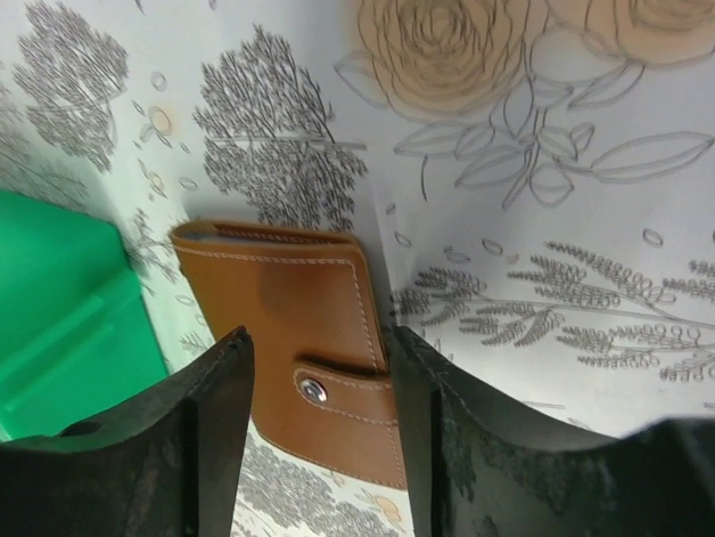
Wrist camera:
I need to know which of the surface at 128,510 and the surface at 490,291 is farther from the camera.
The surface at 490,291 is the farther one.
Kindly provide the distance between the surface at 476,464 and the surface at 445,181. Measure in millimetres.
The distance is about 75 mm.
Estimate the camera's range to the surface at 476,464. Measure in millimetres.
66 mm.
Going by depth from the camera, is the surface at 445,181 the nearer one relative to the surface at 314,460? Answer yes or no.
Yes.
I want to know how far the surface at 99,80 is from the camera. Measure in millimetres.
161 mm.
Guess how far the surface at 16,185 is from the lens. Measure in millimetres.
Roughly 228 mm from the viewpoint.
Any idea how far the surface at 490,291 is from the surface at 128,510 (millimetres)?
Straight line: 104 mm.
